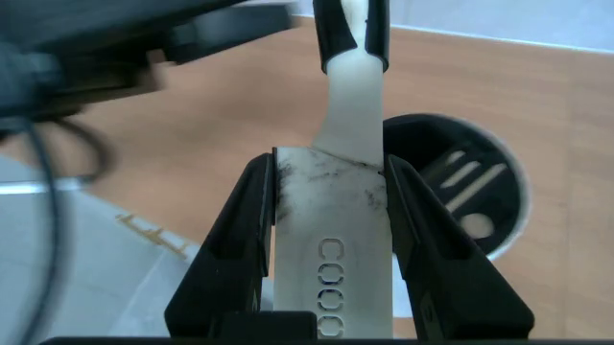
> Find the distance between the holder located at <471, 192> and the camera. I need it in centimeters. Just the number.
26.2
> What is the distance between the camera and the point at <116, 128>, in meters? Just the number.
0.723
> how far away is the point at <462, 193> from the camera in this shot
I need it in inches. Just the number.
10.4
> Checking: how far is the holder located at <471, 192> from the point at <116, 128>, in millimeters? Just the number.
748
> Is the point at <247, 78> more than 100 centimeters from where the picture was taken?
No
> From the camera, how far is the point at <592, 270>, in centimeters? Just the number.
38.2
